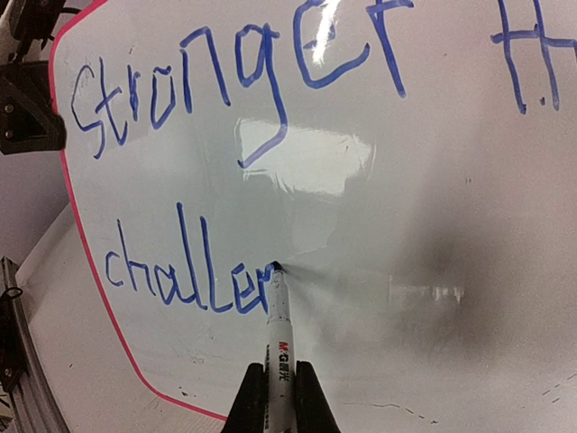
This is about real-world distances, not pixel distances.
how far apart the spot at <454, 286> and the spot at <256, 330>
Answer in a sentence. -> The vector from the spot at <454, 286> to the spot at <256, 330> has a length of 4.1 inches.
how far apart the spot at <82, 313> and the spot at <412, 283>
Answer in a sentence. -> The vector from the spot at <82, 313> to the spot at <412, 283> has a length of 16.0 inches.
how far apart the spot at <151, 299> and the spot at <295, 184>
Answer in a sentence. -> The vector from the spot at <151, 299> to the spot at <295, 184> has a length of 5.0 inches.
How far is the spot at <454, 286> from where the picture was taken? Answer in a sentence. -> Measured from the camera, the spot at <454, 286> is 4.5 inches away.
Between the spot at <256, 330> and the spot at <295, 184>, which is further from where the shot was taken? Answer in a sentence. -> Comparing the spot at <295, 184> with the spot at <256, 330>, the object at greater depth is the spot at <256, 330>.
